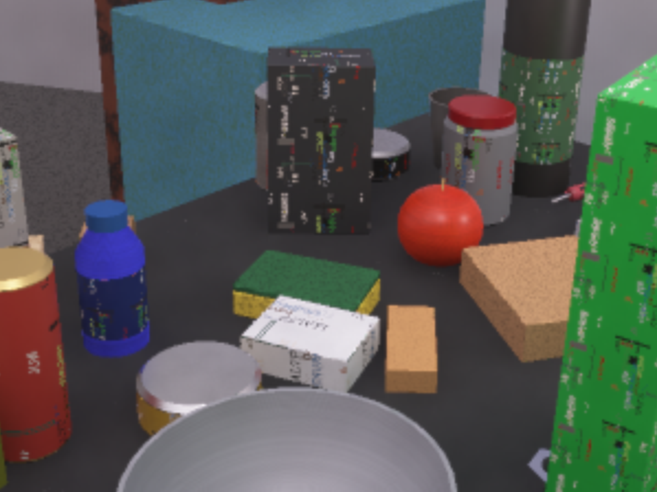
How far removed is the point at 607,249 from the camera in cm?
46.4

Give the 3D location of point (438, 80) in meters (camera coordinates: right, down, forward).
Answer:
(0.249, -0.377, 2.180)

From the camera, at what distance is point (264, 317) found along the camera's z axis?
2.504ft

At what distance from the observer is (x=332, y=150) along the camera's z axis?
920mm

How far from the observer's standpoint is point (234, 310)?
82.1 cm

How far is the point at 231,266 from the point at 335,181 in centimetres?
12.9

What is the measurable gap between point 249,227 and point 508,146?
26.8 cm

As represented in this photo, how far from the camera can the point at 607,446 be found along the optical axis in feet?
1.67

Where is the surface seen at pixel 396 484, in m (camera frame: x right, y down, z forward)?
(0.041, 0.142, 0.588)

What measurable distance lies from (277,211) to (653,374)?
0.53 meters

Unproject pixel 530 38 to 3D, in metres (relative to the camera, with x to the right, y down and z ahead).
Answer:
(0.206, -0.212, 0.972)

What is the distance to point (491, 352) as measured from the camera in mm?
774

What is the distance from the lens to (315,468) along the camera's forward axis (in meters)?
0.61

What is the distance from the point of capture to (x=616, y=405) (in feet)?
1.62

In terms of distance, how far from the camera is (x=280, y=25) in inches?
75.24
